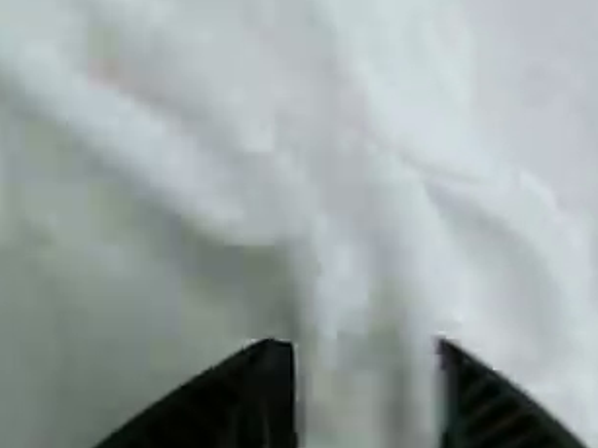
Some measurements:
**Along the viewing direction, how far away is the white shirt at (221,129), in metres? Digits only.**
0.153

**What is the depth value of pixel (252,0), in metres? Digits only.**
0.151

**Estimate how far from the lens pixel (300,232) is. (Unit: metres) Digits only.**
0.154

**Tell me the distance from the camera to pixel (61,439). (Unit: metres) Digits only.**
0.184

**What distance is pixel (591,400) from the camera at, in metres? Digits only.**
0.172

